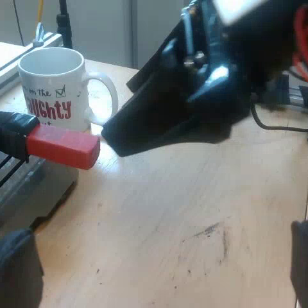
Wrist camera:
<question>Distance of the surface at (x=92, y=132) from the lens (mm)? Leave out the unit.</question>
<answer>533</answer>
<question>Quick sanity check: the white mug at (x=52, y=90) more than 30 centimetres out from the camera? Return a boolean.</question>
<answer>True</answer>
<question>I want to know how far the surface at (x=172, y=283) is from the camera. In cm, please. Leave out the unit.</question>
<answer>34.9</answer>
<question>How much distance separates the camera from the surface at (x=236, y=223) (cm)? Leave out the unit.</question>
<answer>40.7</answer>
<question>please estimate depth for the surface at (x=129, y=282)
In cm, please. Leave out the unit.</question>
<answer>34.8</answer>
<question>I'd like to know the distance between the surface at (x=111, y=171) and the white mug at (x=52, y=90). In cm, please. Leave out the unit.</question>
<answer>12.0</answer>
